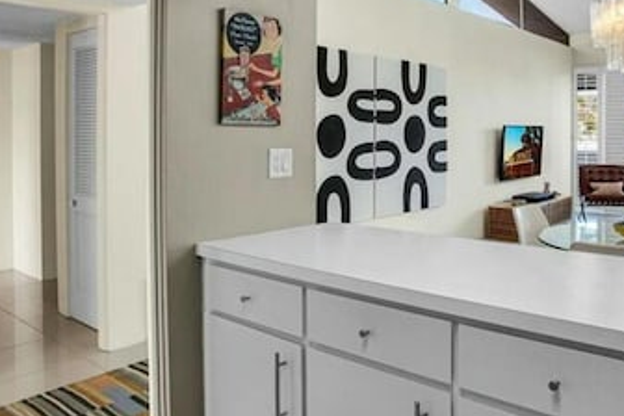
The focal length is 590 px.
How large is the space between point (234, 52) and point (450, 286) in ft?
4.35

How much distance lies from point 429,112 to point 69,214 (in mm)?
2849

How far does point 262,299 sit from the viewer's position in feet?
6.56

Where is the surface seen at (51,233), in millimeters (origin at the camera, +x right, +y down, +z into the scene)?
(-2219, 186, 5663)

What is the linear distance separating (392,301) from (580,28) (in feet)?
23.1

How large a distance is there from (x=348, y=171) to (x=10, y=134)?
12.0 ft

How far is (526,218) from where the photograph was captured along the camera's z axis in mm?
3717

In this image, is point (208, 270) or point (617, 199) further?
point (617, 199)

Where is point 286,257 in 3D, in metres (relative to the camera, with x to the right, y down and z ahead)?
(-0.07, 0.15, 1.97)

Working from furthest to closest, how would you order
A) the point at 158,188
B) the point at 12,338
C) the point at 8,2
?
1. the point at 12,338
2. the point at 8,2
3. the point at 158,188

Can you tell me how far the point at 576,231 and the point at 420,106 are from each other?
5.64 feet

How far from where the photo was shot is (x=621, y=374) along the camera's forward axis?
3.76 ft

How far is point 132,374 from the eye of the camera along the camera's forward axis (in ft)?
12.3

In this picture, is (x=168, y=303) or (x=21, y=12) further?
(x=21, y=12)

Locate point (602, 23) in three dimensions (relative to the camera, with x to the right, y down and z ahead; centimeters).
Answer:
(232, -147, 427)

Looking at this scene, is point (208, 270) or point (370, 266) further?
point (208, 270)

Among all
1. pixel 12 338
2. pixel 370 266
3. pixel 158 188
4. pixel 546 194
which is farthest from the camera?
pixel 546 194

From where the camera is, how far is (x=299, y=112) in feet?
8.57

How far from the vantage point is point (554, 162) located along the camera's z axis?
7.20m

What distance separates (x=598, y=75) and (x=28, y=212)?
22.2 ft

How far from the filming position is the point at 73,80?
447cm

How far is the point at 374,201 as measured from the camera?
4360 millimetres

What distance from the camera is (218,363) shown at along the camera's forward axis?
7.39ft
